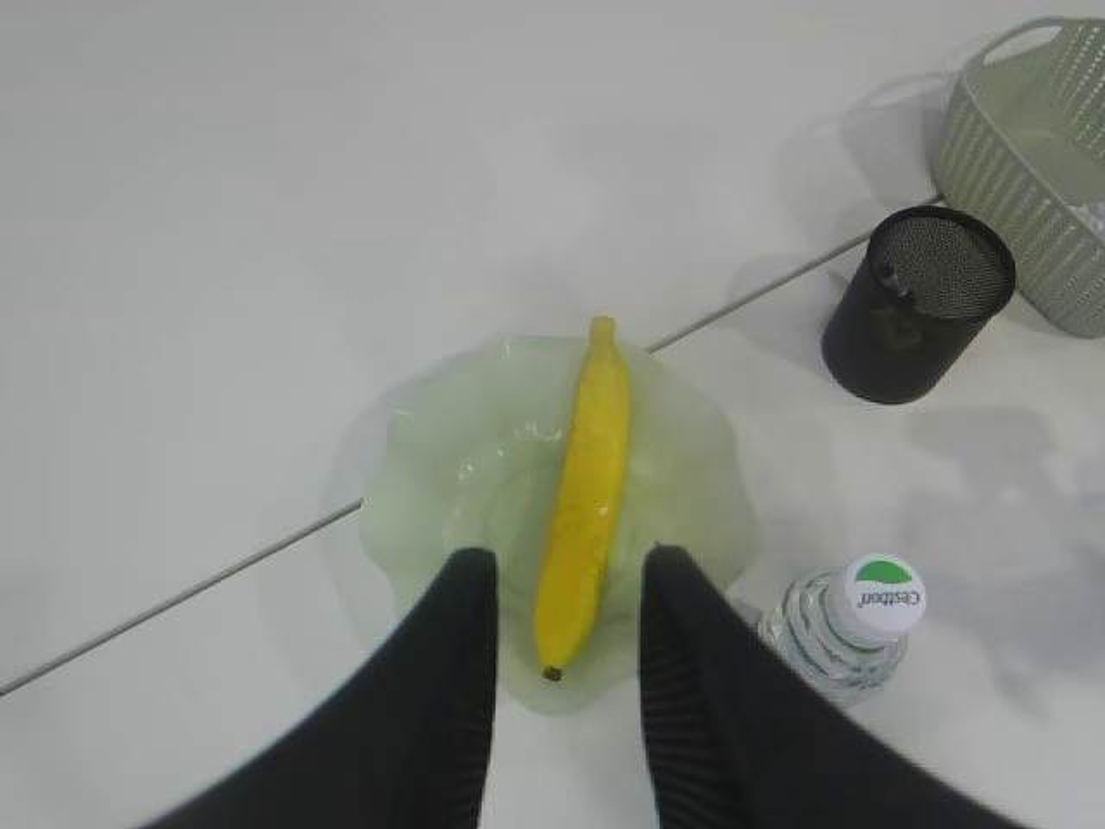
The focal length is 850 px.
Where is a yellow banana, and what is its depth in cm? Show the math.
Pixel: (589, 499)
Edge pixels: (553, 679), (617, 351)
Apparent size = √((617 - 553)² + (679 - 351)²) = 334 px
Physical size ≈ 18.7 cm
Depth = focal length × physical size / apparent size = 850 × 18.7 / 334 = 47.6 cm
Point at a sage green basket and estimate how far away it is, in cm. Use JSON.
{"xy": [1007, 177], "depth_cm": 55.8}
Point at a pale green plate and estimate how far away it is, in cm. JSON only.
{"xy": [470, 475], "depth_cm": 53.1}
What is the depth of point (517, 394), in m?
0.532
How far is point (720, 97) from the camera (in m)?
0.695
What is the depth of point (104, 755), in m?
0.466
